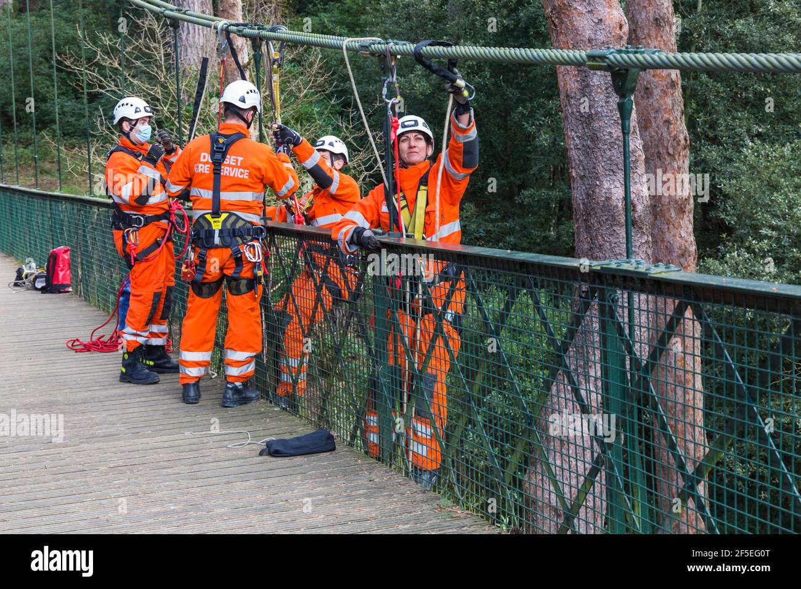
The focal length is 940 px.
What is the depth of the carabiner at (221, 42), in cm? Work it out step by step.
Edges: (220, 20), (226, 59)
Real size: about 27.7 cm
Apparent size = sqrt((226 - 220)^2 + (59 - 20)^2) = 39 px
Depth = focal length * real size / apparent size = 940 * 27.7 / 39 = 667.6 cm
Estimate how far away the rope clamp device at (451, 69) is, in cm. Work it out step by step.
Edges: (417, 43), (474, 97)
Real size: about 35.7 cm
Apparent size = sqrt((474 - 417)^2 + (97 - 43)^2) = 79 px
Depth = focal length * real size / apparent size = 940 * 35.7 / 79 = 424.8 cm
